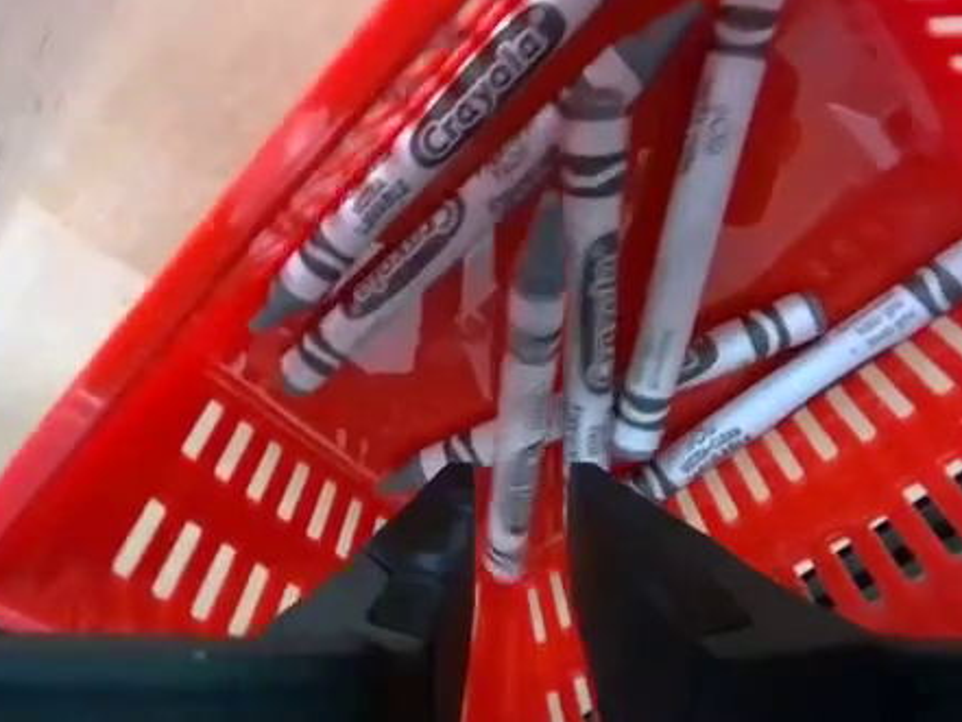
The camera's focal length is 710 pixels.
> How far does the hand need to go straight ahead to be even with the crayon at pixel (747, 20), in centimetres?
Still 1.6 cm.
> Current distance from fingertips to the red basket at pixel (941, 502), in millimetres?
About 65 mm from the red basket at pixel (941, 502).
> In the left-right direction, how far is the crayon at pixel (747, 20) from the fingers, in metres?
Roughly 0.031 m right.
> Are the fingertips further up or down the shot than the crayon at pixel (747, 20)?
In the shot, the fingertips appear further down.
